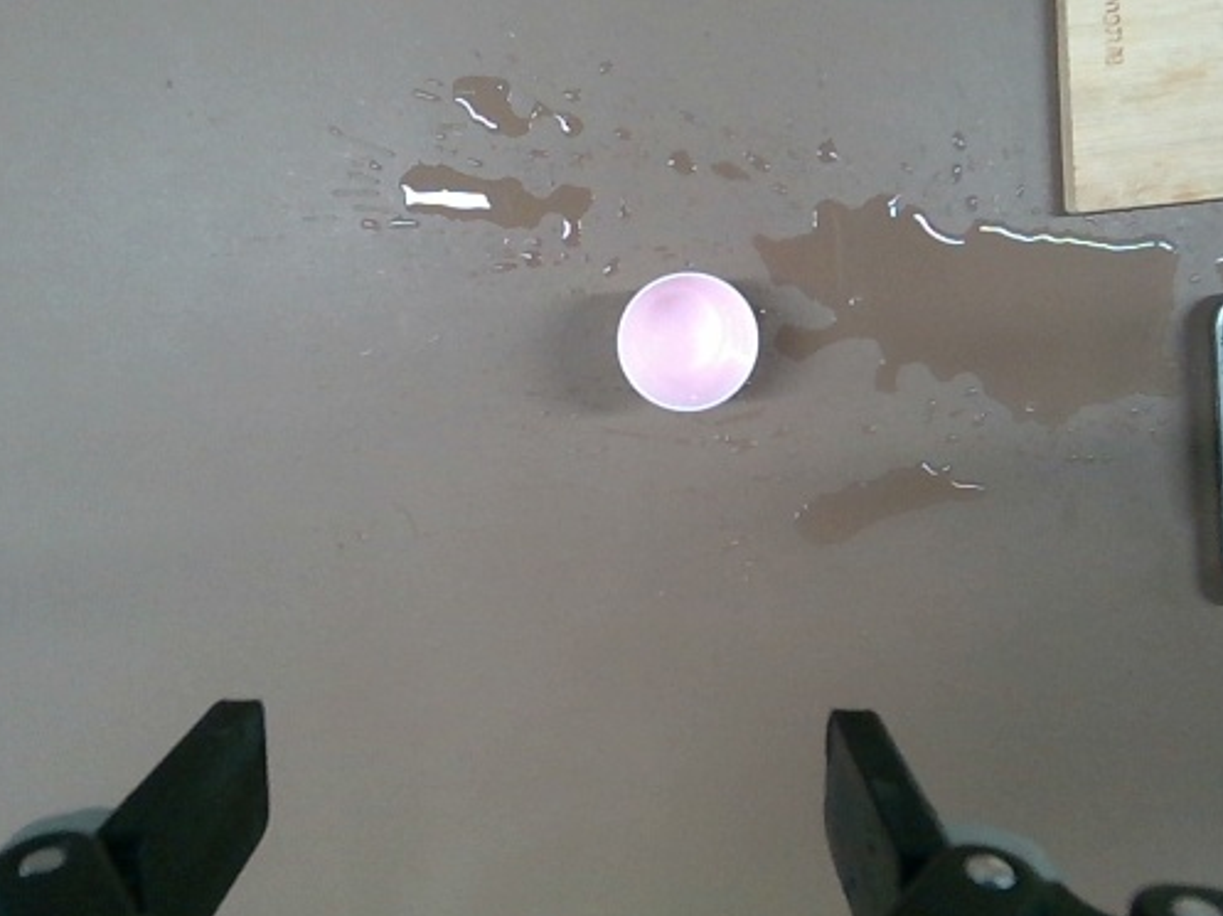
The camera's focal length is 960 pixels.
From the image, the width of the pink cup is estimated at 0.076 meters.
